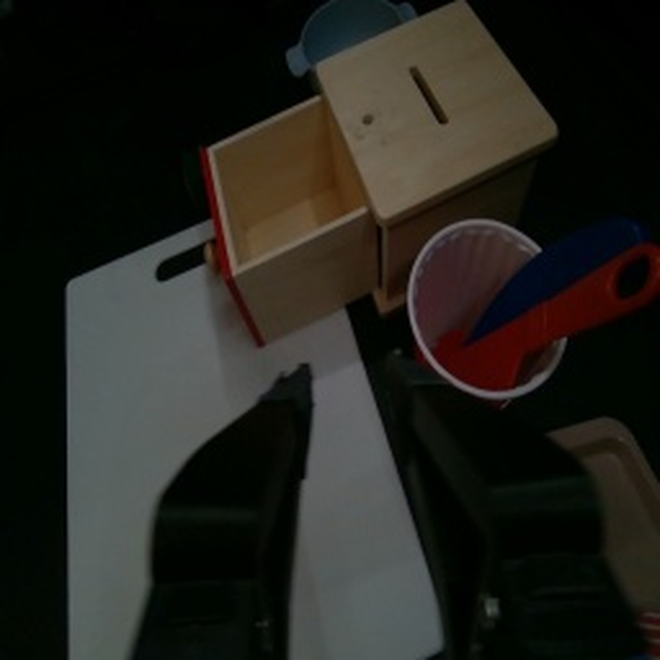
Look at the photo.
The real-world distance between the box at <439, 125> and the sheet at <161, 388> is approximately three hundred three millimetres.
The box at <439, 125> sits three hundred fourteen millimetres from the camera.
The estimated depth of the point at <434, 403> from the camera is one hundred four millimetres.
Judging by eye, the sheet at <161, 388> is three hundred eighty-four millimetres from the camera.
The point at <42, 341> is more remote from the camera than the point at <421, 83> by eighty-one millimetres.
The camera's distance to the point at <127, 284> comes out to four hundred thirty-five millimetres.
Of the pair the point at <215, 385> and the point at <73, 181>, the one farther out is the point at <73, 181>.
